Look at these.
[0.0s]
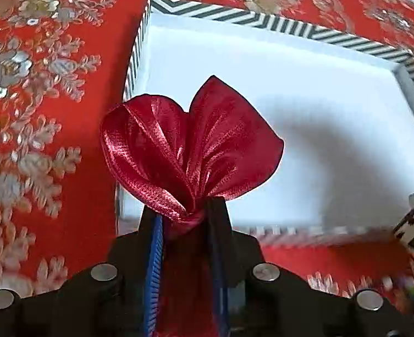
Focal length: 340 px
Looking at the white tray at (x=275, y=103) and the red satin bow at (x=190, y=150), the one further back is the white tray.
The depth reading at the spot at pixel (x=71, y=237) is 21.0 centimetres.
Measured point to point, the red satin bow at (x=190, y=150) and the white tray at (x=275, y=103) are 20.3 centimetres apart.
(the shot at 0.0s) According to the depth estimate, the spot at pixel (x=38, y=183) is 22.2 centimetres from the camera.
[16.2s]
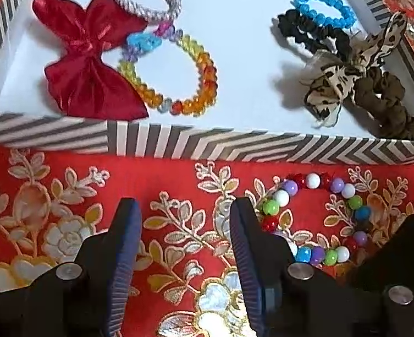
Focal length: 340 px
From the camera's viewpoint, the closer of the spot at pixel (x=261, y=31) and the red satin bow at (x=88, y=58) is the red satin bow at (x=88, y=58).
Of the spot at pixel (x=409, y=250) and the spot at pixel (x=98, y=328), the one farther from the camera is the spot at pixel (x=409, y=250).
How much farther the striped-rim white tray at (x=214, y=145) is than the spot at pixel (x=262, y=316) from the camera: 10.4 centimetres.
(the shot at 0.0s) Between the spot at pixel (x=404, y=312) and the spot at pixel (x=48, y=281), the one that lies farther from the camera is the spot at pixel (x=404, y=312).
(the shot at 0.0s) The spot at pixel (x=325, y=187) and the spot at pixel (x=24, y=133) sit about 24.7 centimetres from each other.
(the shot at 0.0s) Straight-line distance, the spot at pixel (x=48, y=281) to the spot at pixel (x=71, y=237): 3.4 centimetres.
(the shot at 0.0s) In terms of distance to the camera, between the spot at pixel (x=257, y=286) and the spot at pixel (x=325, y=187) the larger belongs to the spot at pixel (x=325, y=187).
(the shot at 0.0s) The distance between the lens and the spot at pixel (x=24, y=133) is 23.8 centimetres.
